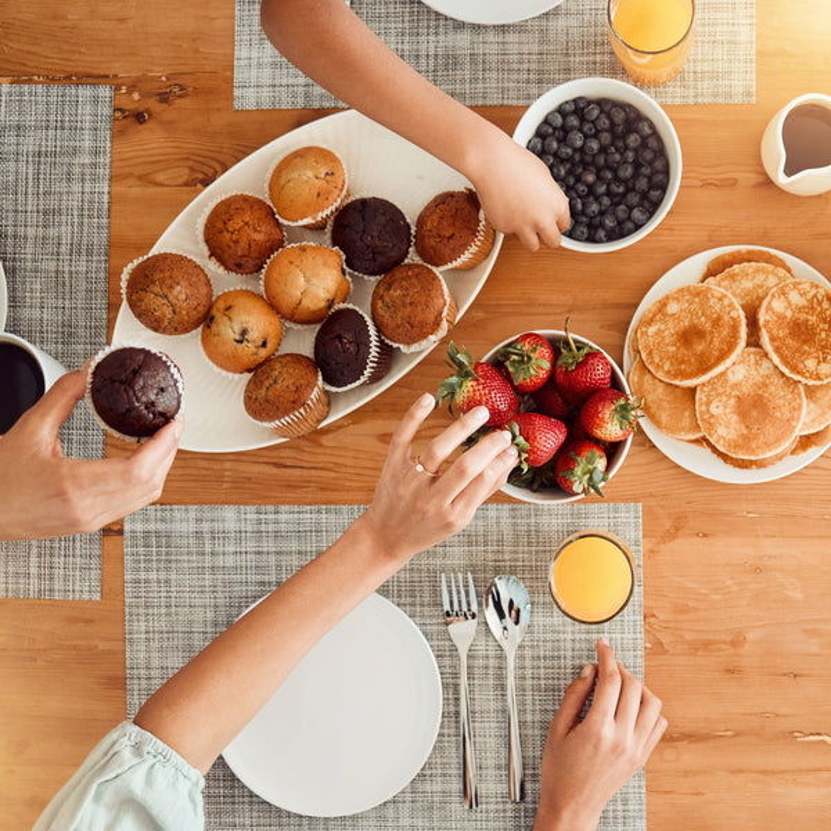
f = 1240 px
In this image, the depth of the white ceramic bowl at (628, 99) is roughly 105 cm.
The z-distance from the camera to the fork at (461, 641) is 108 cm.
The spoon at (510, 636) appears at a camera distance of 108 cm.
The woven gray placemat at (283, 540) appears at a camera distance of 110 cm.
